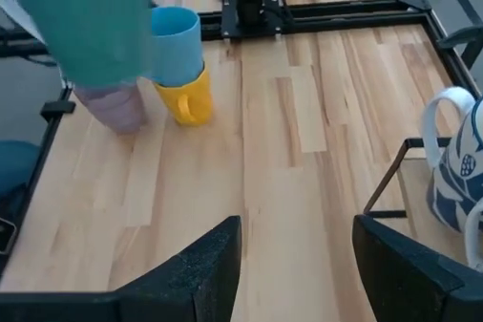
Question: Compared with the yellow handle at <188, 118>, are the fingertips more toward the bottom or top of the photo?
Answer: bottom

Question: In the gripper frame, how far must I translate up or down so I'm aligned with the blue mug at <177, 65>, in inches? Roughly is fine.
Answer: up by 2 in

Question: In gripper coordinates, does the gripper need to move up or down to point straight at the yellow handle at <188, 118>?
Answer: down

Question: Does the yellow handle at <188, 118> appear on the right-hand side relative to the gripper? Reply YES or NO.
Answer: NO

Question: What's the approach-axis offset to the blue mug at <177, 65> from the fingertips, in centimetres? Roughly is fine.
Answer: about 36 cm

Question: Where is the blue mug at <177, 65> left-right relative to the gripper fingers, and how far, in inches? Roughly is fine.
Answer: left by 6 in

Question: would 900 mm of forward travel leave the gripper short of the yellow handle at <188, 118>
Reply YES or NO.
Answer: NO

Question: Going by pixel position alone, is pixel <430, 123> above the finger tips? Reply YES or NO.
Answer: YES

